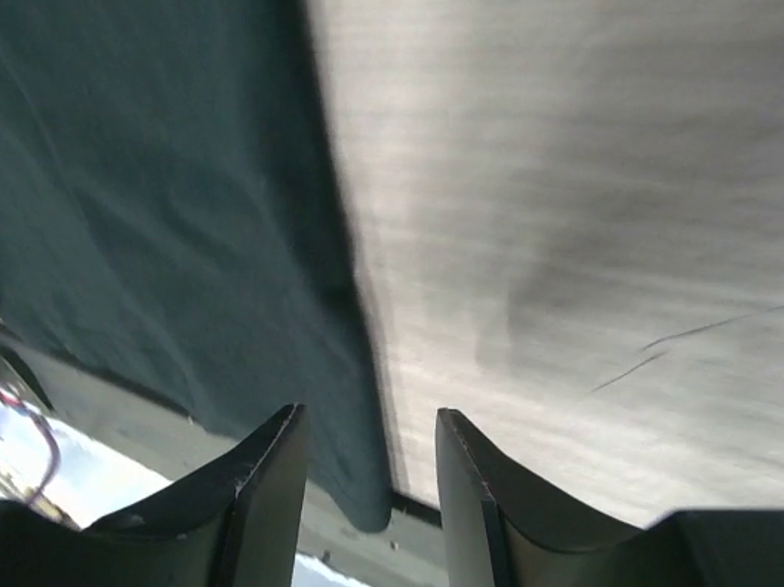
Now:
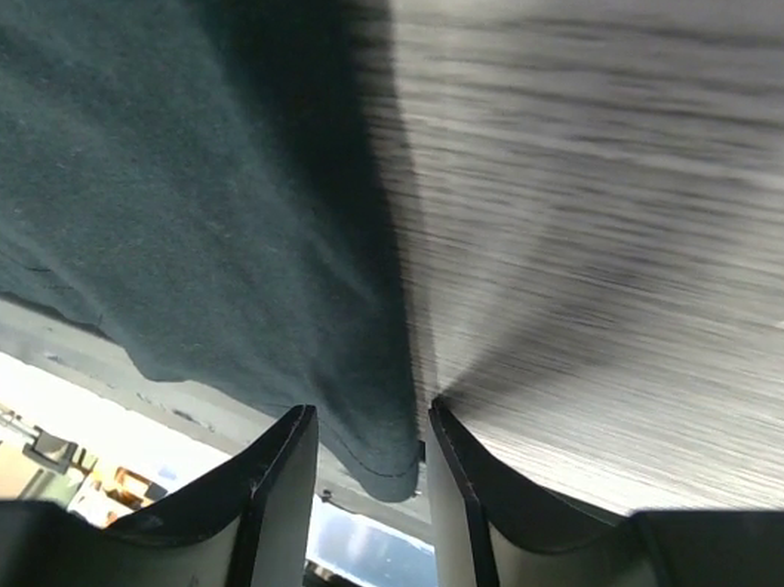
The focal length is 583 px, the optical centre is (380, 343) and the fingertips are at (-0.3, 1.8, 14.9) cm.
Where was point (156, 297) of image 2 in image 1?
[230, 372]
